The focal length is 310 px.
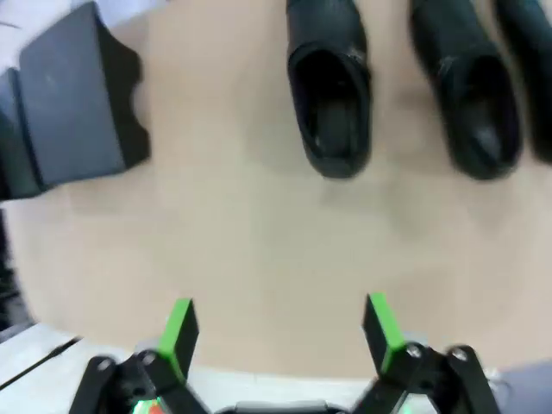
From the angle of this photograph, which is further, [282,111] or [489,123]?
[282,111]

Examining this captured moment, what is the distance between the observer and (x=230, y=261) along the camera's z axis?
1.401 ft

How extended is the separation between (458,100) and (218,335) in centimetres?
44.9

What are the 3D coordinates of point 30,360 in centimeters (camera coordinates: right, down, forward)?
(-130.2, 79.5, 114.5)

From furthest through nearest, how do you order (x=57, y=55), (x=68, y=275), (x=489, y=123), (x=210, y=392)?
(x=210, y=392), (x=68, y=275), (x=57, y=55), (x=489, y=123)

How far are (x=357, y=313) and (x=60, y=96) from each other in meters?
0.518

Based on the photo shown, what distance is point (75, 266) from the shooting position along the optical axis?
1.733 ft

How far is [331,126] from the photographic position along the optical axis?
29.6cm

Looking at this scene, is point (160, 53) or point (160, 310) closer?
point (160, 53)

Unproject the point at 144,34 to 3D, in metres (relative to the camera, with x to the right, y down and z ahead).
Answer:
(-0.202, -0.272, 0.399)

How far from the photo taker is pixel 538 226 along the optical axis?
0.304 m

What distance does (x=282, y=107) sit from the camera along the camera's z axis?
36.9 centimetres

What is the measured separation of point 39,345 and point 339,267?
6.143 feet

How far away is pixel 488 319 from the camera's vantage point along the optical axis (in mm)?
343

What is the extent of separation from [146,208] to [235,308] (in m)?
0.203

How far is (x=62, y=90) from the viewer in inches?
13.77

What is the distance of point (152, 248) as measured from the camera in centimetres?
46.1
